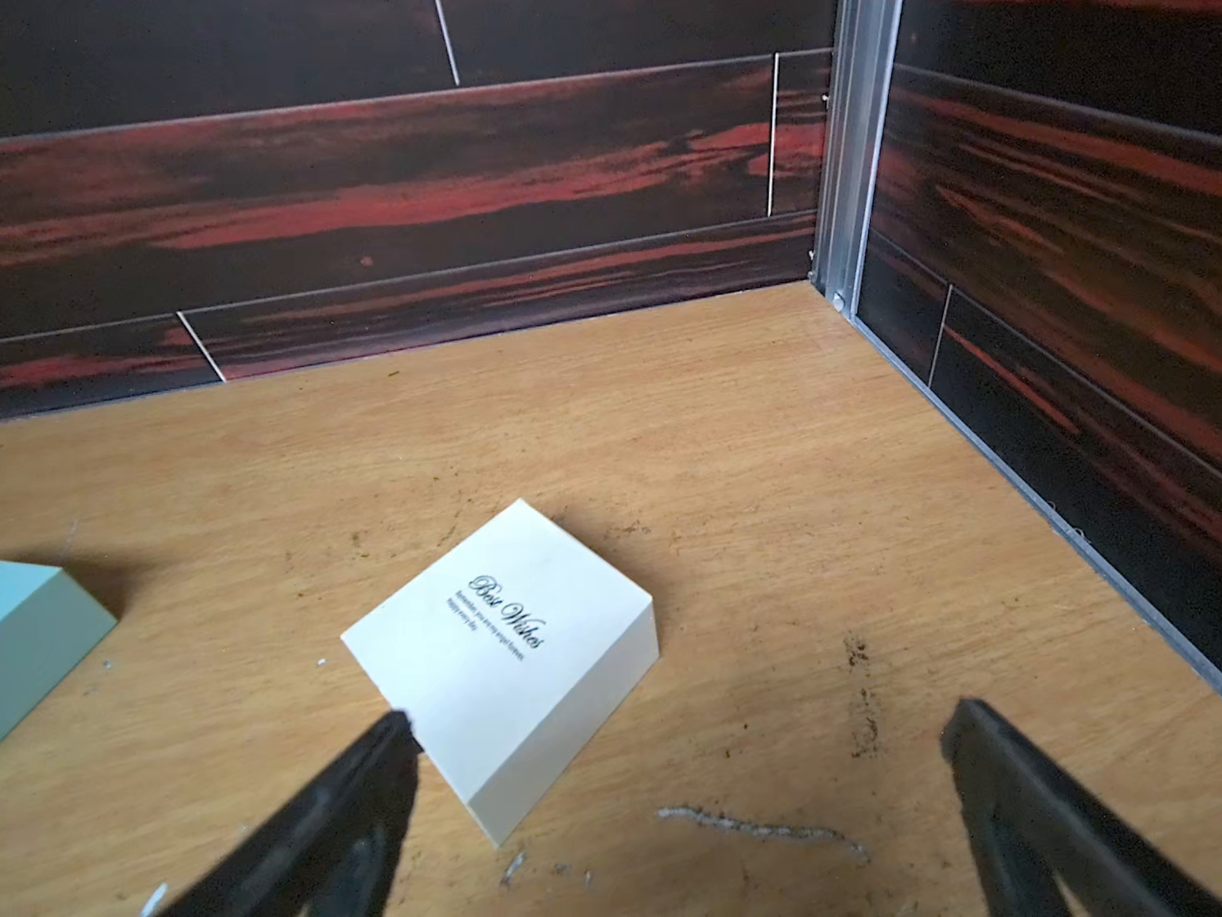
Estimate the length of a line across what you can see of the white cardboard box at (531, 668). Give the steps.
True span ≈ 8.5 cm
Opposite edges: (444, 555), (587, 740)
Span in the image = √((587 - 444)² + (740 - 555)²) = 234 px
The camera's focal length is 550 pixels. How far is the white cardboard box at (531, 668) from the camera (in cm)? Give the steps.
Distance from the camera = focal length · true span / span in the image = 550 · 8.5 / 234 = 20.0 cm
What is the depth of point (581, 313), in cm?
48.1
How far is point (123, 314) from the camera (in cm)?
39.2
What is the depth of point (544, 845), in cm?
17.5
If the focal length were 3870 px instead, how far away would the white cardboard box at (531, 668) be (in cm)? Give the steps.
Distance from the camera = focal length · true span / span in the image = 3870 · 8.5 / 234 = 140.6 cm
